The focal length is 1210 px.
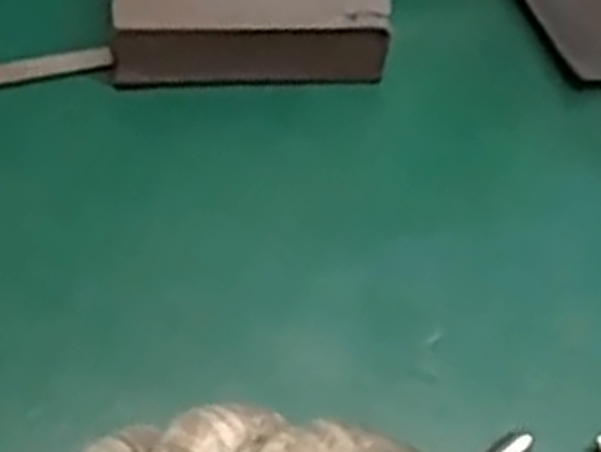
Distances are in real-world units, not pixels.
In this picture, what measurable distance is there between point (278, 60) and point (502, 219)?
0.270ft

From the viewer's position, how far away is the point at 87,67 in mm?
374

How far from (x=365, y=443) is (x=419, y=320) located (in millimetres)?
78

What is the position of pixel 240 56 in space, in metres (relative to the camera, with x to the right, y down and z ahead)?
(-0.018, -0.050, 0.370)

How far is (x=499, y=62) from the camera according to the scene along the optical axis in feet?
1.275

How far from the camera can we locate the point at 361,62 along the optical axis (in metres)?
0.372

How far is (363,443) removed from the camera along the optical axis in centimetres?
26.4

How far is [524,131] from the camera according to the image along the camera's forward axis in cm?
37.7

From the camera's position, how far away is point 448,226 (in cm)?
35.5

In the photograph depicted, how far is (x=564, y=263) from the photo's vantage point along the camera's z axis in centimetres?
35.2

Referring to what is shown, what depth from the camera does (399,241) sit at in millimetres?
351

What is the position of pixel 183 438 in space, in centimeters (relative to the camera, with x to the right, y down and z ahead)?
(-2.5, 4.6, 25.6)

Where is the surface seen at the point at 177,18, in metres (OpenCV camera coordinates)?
(-0.036, -0.060, 0.360)

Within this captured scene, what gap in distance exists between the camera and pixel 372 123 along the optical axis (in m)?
0.373

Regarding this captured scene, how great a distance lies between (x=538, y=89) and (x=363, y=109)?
5.5 cm
